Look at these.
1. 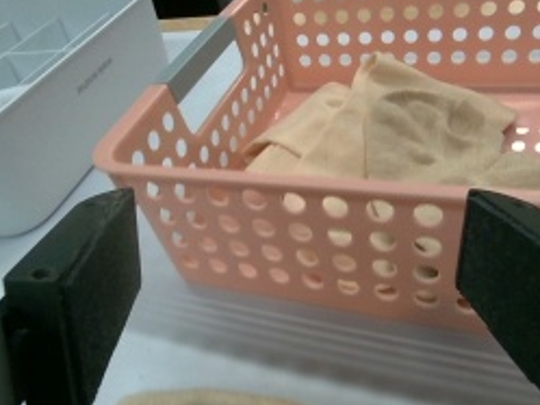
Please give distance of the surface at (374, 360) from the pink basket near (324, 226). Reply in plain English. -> The real-world distance between the surface at (374, 360) and the pink basket near (324, 226) is approximately 6.4 centimetres.
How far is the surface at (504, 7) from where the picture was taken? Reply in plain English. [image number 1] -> By my estimate, the surface at (504, 7) is 27.9 centimetres from the camera.
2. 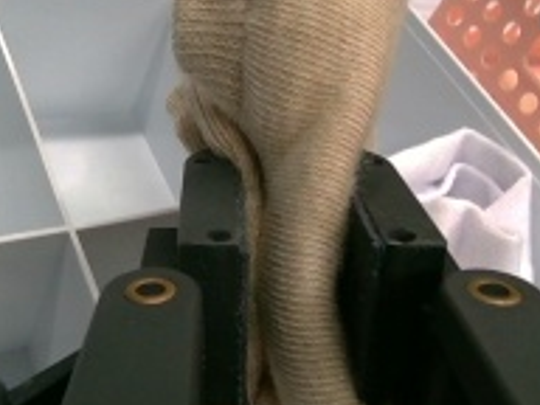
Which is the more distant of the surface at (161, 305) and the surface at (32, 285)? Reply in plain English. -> Of the two, the surface at (161, 305) and the surface at (32, 285), the farther is the surface at (32, 285).
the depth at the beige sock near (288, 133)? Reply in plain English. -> Along the camera's viewing axis, the beige sock near (288, 133) is 8.8 centimetres out.
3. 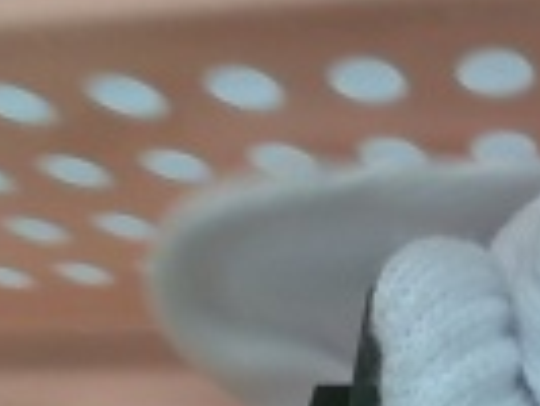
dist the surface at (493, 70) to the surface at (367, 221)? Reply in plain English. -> The distance from the surface at (493, 70) to the surface at (367, 221) is 2.3 centimetres.
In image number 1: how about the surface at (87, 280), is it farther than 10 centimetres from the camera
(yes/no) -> No.
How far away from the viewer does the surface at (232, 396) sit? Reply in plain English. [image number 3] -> The z-distance from the camera to the surface at (232, 396) is 16.0 centimetres.
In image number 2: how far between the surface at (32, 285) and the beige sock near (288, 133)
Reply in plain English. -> In the real scene, the surface at (32, 285) and the beige sock near (288, 133) are separated by 7.4 centimetres, point to point.
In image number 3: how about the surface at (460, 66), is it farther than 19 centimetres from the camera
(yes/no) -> No.
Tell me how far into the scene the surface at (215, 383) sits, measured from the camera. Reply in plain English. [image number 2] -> The surface at (215, 383) has a depth from the camera of 7.9 centimetres.
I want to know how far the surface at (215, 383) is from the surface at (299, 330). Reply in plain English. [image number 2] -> The estimated distance from the surface at (299, 330) to the surface at (215, 383) is 1.5 centimetres.
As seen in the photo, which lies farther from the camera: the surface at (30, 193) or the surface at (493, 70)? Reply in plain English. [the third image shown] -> Of the surface at (30, 193) and the surface at (493, 70), the more distant from the viewpoint is the surface at (30, 193).
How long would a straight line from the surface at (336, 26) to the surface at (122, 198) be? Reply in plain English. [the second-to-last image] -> The surface at (336, 26) and the surface at (122, 198) sit about 13.1 centimetres from each other.
